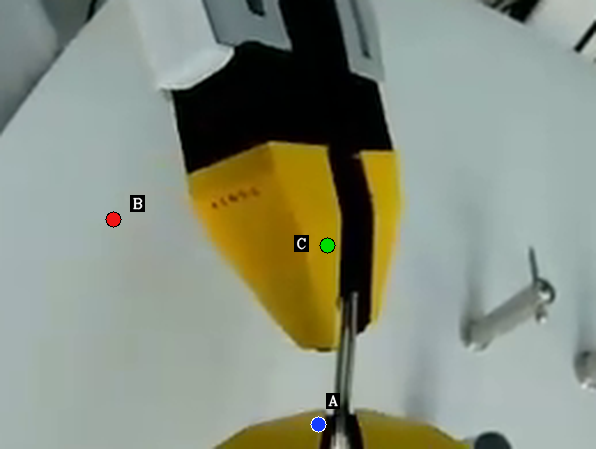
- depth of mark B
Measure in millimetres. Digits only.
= 234
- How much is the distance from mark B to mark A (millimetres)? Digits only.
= 166
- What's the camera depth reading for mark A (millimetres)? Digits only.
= 108
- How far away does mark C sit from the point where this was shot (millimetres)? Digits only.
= 103
